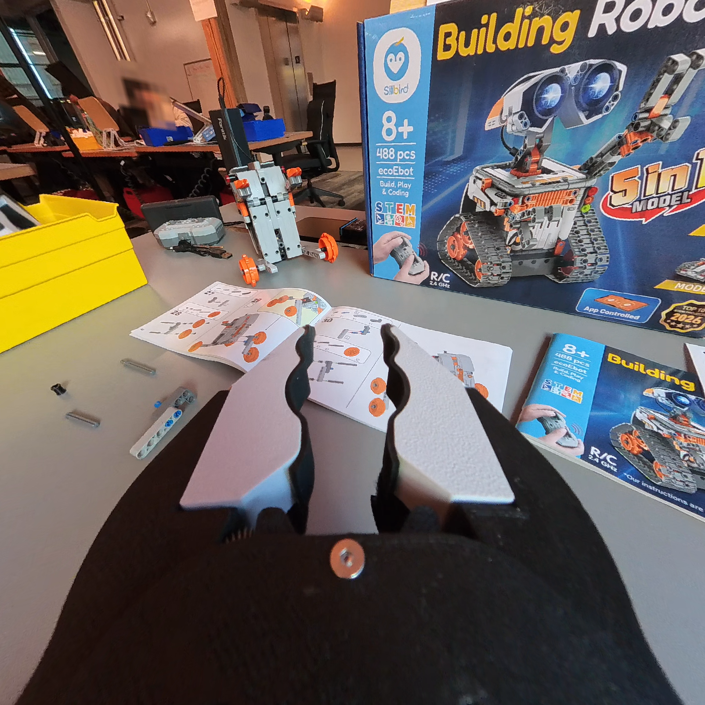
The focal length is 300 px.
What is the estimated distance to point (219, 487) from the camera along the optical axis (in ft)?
0.215

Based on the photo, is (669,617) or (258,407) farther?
(669,617)

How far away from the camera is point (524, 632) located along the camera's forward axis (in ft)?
0.138

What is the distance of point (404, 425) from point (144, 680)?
0.208ft

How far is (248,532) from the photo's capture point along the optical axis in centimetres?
6.7

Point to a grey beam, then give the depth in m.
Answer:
(160, 427), 0.210 m

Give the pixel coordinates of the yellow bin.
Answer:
[64,259]

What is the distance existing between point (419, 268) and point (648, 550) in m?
0.285

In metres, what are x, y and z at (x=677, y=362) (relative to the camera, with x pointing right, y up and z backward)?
(0.255, -0.008, -0.232)

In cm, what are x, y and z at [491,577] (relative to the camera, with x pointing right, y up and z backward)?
(2.3, -3.6, -4.8)

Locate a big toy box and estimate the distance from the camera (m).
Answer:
(534, 160), 0.233 m

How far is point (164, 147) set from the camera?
2.146m

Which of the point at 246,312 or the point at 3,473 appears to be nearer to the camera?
the point at 3,473

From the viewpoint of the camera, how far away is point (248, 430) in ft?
0.259

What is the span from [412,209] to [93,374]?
348mm

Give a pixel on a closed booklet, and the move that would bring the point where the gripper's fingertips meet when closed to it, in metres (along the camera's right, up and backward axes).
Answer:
(618, 412), offset (0.180, -0.053, -0.045)

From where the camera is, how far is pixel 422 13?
8.52 inches

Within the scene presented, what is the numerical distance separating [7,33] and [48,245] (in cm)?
311.8

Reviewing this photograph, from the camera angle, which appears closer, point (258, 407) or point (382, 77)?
point (258, 407)

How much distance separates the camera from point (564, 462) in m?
0.180

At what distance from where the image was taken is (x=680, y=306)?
24.1cm

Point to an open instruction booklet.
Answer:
(275, 335)
